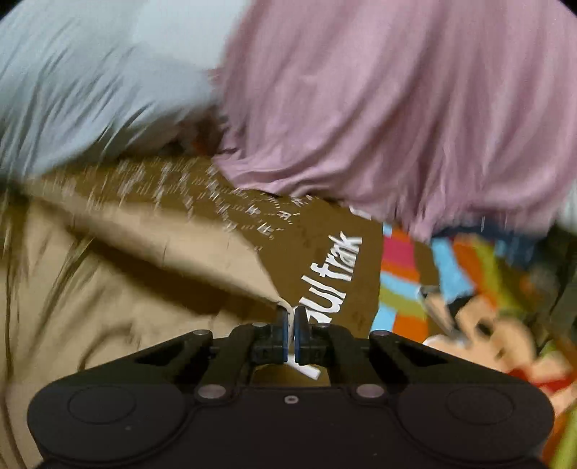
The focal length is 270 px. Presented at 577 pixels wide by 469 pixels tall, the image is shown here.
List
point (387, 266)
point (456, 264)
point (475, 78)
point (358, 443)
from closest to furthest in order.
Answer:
point (358, 443) < point (387, 266) < point (456, 264) < point (475, 78)

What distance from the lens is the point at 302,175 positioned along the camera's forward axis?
73.1 centimetres

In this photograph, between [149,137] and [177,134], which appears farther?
[177,134]

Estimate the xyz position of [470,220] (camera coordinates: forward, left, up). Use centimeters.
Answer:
(84.8, -66.8, 10.4)

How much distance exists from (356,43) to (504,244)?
838 millimetres

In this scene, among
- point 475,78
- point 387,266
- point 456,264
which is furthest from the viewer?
point 475,78

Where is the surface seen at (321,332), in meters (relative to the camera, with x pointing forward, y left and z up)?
(0.102, -0.012, -0.033)

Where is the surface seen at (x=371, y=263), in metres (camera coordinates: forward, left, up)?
(0.492, -0.151, -0.028)

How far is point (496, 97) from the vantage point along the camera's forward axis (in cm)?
67.0

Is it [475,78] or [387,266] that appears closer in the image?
[387,266]

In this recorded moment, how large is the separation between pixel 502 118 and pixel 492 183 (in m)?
0.267

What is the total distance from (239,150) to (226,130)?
0.171 meters

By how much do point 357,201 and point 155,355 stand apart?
2.940 ft

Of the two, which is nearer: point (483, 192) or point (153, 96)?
point (153, 96)

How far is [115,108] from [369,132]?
2.452 feet

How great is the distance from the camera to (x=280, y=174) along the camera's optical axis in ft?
2.345

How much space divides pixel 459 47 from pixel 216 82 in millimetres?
994

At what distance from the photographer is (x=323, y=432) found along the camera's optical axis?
43mm

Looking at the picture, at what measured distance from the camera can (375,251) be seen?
1.794ft

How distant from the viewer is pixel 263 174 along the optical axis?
27.39 inches

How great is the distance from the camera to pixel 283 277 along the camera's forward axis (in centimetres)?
37.6

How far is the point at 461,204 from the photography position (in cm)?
84.4

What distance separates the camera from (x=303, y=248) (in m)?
0.472
